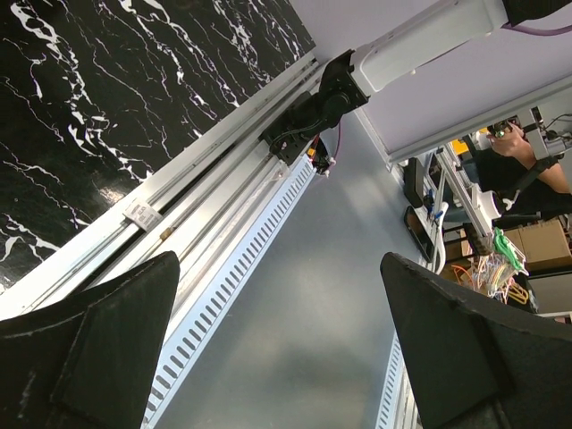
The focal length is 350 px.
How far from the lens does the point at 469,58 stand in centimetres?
72.6

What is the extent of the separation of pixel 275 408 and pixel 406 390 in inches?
13.47

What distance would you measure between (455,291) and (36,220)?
328 millimetres

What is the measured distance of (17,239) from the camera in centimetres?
28.1

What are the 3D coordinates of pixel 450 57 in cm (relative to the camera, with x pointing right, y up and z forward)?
(35.0, 34.3, 73.8)

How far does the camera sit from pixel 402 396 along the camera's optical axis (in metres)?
0.633

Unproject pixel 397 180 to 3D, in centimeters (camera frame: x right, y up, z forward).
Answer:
(28.8, 9.9, 91.3)

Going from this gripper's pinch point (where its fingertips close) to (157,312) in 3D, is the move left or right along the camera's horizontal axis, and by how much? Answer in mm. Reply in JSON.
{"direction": "left", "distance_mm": 44}

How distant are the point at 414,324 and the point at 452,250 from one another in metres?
2.463

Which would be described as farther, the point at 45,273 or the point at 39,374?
the point at 45,273

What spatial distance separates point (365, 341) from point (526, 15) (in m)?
0.504

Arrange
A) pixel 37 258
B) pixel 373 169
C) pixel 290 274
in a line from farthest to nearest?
1. pixel 373 169
2. pixel 290 274
3. pixel 37 258

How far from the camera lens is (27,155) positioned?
0.997ft

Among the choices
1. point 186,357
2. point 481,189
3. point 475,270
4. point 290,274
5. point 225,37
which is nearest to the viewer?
point 186,357

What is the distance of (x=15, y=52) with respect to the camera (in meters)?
0.322

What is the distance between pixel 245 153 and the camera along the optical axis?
516mm

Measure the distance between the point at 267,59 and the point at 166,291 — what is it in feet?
1.934

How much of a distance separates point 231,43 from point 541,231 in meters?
4.620

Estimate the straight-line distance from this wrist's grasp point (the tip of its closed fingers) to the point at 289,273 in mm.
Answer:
361

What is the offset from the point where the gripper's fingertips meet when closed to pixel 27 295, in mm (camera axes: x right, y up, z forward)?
(-206, -43, 126)

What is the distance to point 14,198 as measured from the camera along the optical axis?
287 millimetres

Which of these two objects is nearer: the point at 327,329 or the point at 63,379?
the point at 63,379

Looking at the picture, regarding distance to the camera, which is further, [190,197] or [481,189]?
[481,189]

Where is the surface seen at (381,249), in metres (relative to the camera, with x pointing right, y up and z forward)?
(0.197, -0.067, 0.733)

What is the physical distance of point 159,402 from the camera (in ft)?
1.060

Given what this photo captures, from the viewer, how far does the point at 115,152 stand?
0.365 metres

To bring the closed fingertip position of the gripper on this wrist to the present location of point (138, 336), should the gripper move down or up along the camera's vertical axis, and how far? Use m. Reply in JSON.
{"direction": "down", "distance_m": 0.017}
